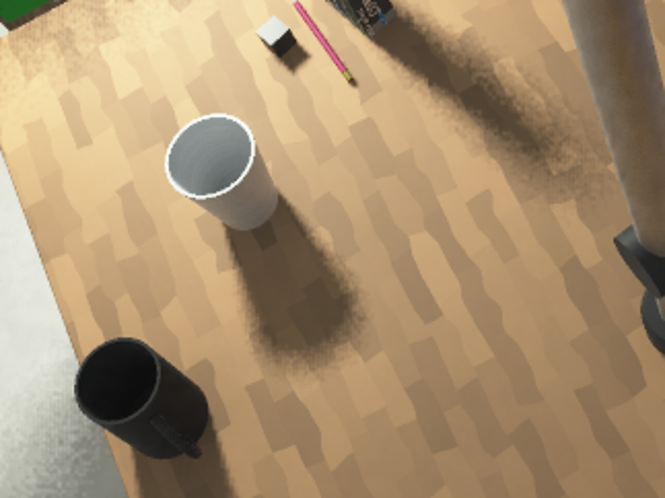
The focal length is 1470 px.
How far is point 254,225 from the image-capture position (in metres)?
1.432

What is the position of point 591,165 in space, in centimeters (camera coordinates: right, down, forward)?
(24.1, -7.8, 135.4)

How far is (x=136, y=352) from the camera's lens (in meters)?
1.333

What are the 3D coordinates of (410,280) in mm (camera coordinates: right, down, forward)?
(73, 30, 1364)

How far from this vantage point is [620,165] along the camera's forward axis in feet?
3.192

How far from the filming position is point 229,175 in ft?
4.777

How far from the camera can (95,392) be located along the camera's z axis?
133.1cm

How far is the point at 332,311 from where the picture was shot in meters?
1.376

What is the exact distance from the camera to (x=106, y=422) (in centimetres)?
127.7

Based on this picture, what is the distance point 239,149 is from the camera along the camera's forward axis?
142.3 centimetres

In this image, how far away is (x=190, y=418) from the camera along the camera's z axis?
1.338m
